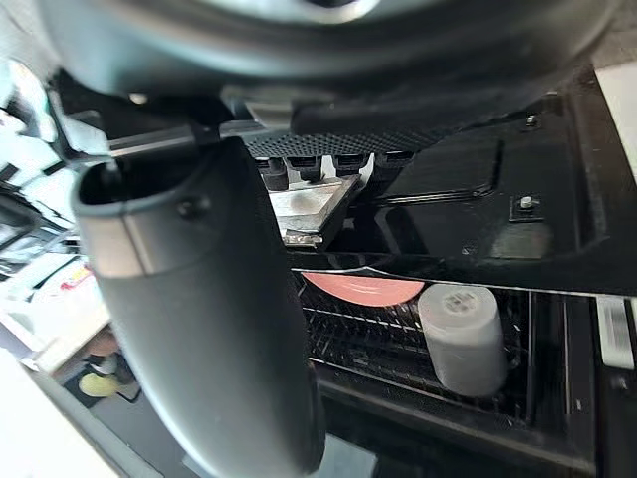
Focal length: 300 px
Question: Tell me the distance from the camera to the spot at pixel (235, 202). [centimeters] A rough figure will do. Reply in plain English.
Answer: The range from the camera to the spot at pixel (235, 202) is 6 centimeters.

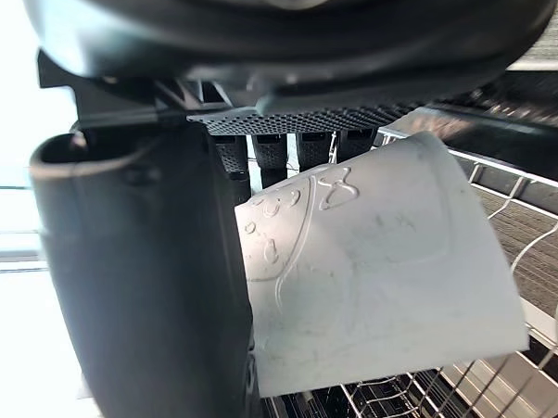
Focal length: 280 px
Question: Tell me the distance from the camera to the spot at pixel (347, 375). [centimeters] A rough figure will do. Reply in plain English.
Answer: The range from the camera to the spot at pixel (347, 375) is 7 centimeters.

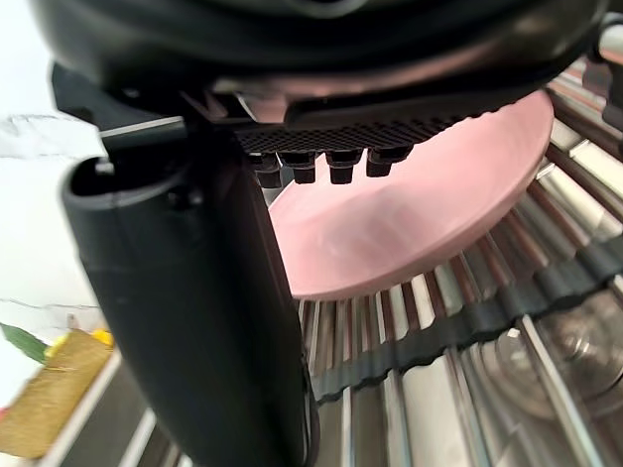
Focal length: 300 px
Question: Tell me the distance from the camera to the spot at pixel (7, 172). [centimeters] A rough figure will do. Reply in plain English.
Answer: The range from the camera to the spot at pixel (7, 172) is 51 centimeters.

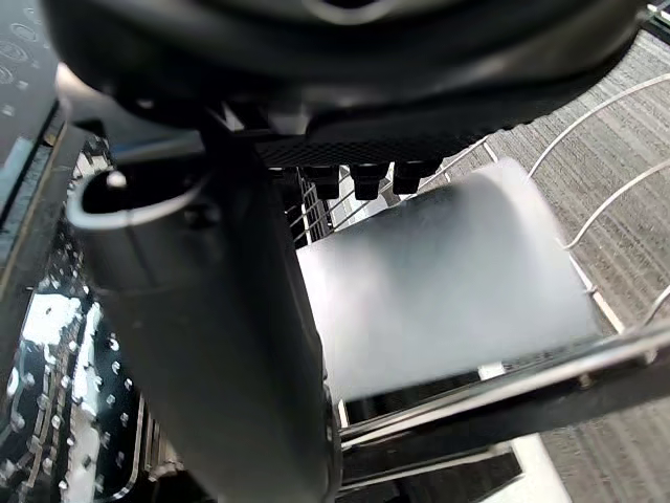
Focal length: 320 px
Question: Tell me the distance from the camera to the spot at pixel (244, 462). [centimeters] A rough figure will do. Reply in plain English.
Answer: The range from the camera to the spot at pixel (244, 462) is 7 centimeters.

